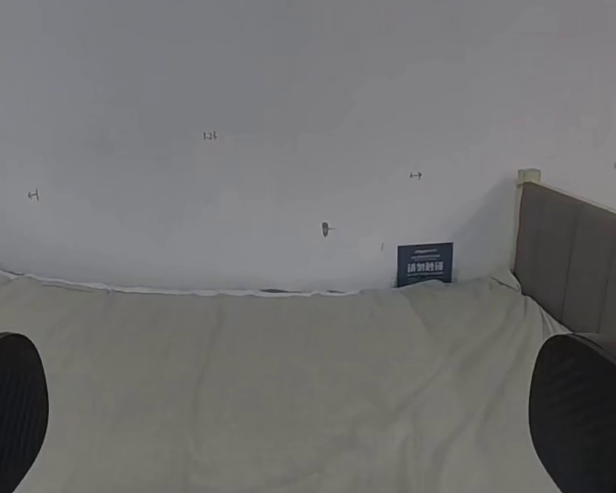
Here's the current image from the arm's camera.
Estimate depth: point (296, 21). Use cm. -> 112.0 centimetres
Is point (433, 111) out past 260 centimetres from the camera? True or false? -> false
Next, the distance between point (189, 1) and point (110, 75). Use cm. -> 33.5 centimetres
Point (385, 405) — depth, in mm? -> 769 millimetres
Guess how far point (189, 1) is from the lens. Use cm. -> 109.1 centimetres
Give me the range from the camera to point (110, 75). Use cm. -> 115.5 centimetres
